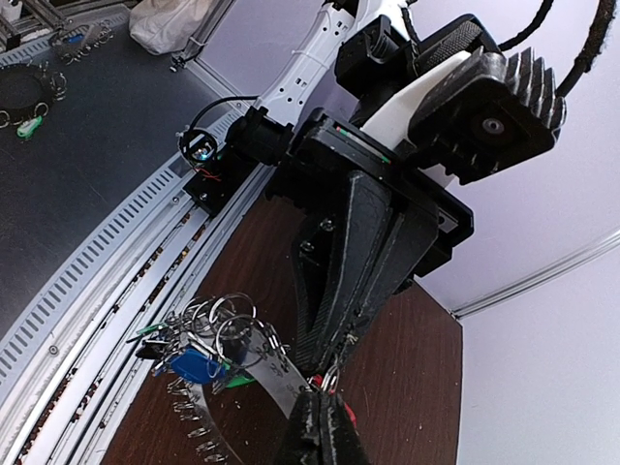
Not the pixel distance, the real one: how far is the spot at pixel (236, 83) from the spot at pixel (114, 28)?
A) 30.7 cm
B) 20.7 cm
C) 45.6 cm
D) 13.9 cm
A
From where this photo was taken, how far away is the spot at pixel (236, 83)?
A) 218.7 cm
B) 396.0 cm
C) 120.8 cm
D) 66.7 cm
D
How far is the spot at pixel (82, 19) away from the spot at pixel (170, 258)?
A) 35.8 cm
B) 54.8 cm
B
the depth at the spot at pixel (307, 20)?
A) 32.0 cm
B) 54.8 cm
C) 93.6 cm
B
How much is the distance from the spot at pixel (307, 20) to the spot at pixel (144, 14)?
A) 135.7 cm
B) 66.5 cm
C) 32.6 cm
C
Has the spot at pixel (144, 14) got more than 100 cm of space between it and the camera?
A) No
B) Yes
A
